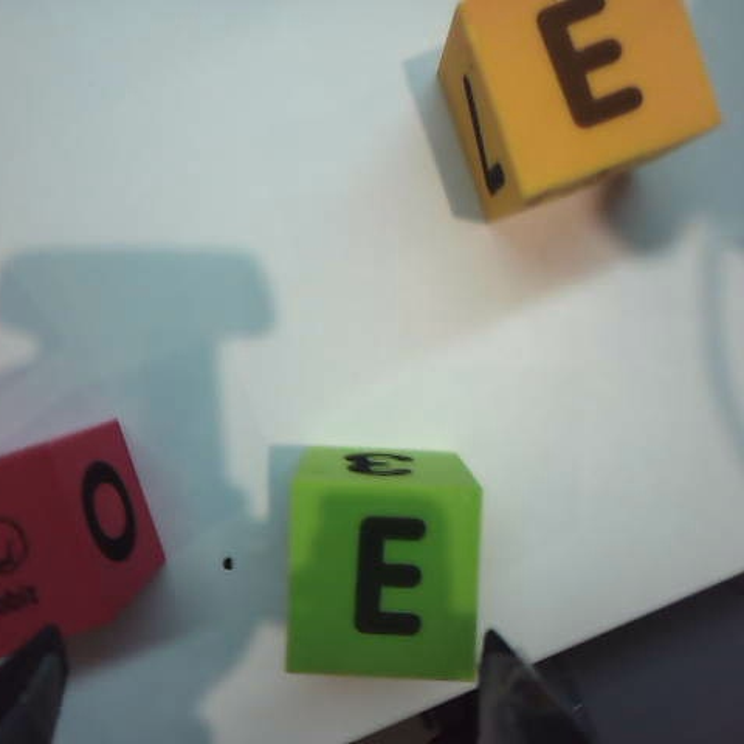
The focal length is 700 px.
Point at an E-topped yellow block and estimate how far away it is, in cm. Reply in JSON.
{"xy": [566, 92], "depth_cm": 17.0}
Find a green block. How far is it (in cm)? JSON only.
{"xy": [383, 520], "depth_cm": 18.0}
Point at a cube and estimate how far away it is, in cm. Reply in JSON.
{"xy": [33, 538], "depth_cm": 18.3}
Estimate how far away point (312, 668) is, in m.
0.18
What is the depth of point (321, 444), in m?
0.23
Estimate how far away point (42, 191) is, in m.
0.23
